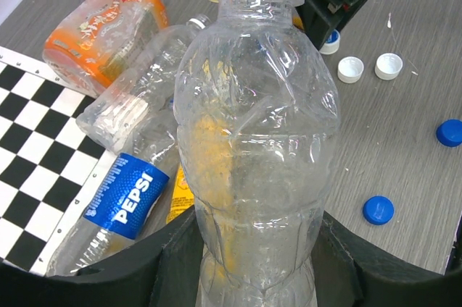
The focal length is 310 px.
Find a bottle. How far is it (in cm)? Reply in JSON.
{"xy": [140, 90], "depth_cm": 35.6}
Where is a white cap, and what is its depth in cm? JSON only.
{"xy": [390, 64], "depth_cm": 38.5}
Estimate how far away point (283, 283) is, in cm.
10.8
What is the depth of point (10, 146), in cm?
40.8
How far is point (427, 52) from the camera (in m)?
0.40
